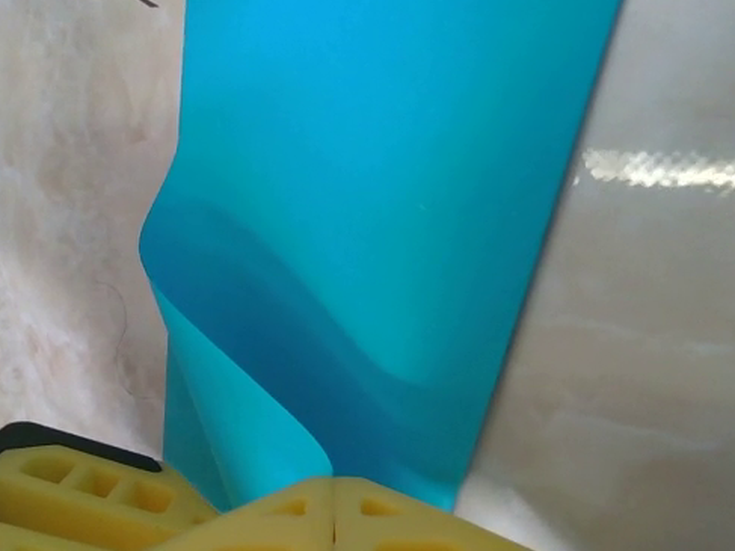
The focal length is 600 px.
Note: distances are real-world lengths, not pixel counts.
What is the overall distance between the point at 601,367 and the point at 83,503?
4.03 inches

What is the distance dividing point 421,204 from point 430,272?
0.037ft

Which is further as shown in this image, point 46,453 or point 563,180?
point 46,453

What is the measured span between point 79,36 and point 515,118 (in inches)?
5.64

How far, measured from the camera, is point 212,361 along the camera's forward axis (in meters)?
0.146

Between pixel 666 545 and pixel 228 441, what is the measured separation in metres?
0.101

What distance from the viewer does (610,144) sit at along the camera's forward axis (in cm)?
7.7

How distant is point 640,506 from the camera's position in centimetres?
8.2

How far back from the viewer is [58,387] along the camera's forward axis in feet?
0.776

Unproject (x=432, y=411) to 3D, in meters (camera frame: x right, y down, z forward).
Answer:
(0.011, 0.023, 0.103)

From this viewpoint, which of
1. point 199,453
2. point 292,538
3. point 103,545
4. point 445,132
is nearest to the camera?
point 292,538

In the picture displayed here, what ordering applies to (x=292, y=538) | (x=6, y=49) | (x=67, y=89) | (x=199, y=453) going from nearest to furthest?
(x=292, y=538) → (x=199, y=453) → (x=67, y=89) → (x=6, y=49)

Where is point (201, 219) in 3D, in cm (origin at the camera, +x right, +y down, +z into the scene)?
(-3.9, -1.3, 13.9)

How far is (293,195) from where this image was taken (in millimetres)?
117

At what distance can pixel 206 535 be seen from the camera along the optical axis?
0.070 m

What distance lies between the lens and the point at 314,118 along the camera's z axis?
0.110 metres

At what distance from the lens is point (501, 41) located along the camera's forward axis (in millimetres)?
83

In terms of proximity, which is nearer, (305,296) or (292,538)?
(292,538)

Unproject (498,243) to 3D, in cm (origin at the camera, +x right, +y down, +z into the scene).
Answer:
(1.9, -0.5, 8.9)

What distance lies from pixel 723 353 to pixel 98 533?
0.116 metres

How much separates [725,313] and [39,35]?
0.676 feet

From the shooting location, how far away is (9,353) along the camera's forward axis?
0.276 m

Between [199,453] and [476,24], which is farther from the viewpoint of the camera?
[199,453]
